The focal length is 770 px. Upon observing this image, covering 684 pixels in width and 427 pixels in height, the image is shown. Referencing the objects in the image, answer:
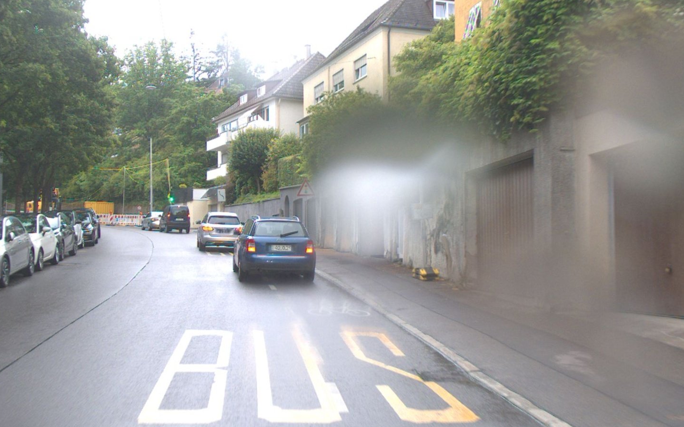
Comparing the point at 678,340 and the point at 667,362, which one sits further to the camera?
the point at 678,340

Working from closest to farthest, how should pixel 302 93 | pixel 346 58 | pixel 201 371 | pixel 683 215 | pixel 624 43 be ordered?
pixel 201 371 < pixel 683 215 < pixel 624 43 < pixel 346 58 < pixel 302 93

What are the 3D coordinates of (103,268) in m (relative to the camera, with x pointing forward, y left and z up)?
(20.50, 6.44, -1.41)

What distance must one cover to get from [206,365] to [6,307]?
20.2ft

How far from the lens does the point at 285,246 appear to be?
16.6 m

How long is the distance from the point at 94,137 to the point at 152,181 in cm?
3957

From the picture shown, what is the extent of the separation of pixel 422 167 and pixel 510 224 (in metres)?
3.69

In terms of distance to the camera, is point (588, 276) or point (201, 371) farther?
point (588, 276)

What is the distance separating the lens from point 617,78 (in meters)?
11.7

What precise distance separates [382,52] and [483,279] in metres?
29.7

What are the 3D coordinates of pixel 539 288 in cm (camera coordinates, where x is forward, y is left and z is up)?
(1227, -311, -113)

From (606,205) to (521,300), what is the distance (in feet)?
7.99

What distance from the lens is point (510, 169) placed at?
14214 millimetres

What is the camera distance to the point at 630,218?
434 inches

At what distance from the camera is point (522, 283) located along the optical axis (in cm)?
1379

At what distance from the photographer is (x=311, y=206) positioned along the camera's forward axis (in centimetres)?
3577

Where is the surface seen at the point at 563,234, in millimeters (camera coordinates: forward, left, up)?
(11847, -3365, -308)

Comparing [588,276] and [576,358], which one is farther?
[588,276]

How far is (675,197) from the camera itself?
10.1 metres

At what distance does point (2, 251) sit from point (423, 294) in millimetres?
8784

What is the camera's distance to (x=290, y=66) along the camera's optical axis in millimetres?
72880

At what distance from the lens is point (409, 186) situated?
1856cm

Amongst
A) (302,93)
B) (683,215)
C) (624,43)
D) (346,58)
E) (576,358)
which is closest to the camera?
(576,358)
